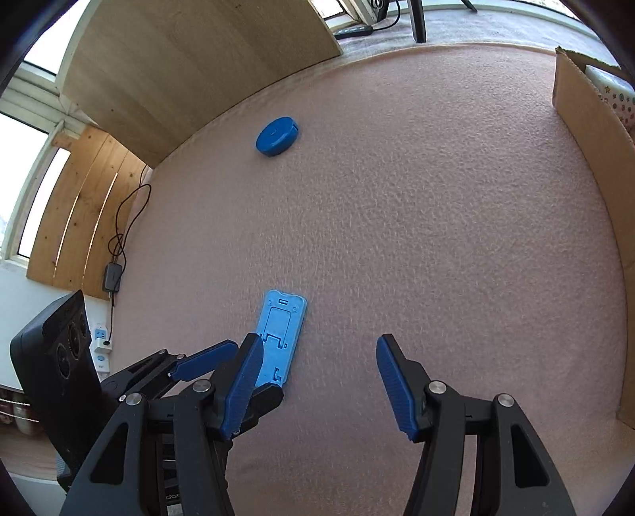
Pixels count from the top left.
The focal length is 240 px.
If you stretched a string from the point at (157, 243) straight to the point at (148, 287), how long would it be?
7.4 cm
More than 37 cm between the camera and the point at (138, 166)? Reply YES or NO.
YES
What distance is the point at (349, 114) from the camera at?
19.7 cm
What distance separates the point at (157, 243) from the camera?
34.3 cm
